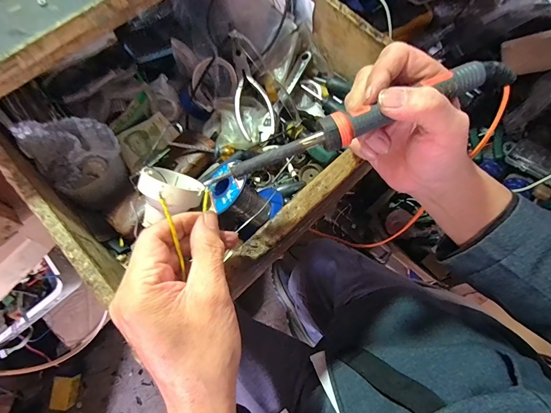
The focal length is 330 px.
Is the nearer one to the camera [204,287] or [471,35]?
[204,287]

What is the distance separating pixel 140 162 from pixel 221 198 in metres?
0.141

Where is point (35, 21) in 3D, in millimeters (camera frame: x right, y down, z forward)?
(-190, -146, 250)

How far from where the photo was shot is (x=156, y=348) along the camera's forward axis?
18.9cm

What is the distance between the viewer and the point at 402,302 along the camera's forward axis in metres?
0.457

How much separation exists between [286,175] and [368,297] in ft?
0.690

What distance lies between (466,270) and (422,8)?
0.590 meters

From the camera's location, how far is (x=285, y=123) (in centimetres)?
42.6

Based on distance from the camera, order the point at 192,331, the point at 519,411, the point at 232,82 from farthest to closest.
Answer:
the point at 232,82 > the point at 519,411 > the point at 192,331

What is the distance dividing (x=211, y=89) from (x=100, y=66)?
0.137m

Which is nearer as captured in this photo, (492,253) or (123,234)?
(492,253)

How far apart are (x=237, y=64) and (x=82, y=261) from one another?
0.290 metres

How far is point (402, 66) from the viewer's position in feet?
0.812

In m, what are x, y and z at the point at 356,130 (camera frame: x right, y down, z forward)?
(0.058, -0.055, 0.244)

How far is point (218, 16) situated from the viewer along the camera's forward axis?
42.1cm

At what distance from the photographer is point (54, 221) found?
0.286 metres

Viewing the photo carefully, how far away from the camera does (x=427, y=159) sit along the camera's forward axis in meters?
0.259

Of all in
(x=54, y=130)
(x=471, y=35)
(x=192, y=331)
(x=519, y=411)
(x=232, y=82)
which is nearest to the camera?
(x=192, y=331)

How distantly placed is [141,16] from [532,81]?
2.111 ft

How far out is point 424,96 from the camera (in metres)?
0.222

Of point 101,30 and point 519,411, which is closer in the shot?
point 519,411

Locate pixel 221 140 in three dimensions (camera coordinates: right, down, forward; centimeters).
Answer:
(-6.8, -8.1, 40.4)

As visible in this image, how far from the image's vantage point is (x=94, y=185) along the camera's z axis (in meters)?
0.349
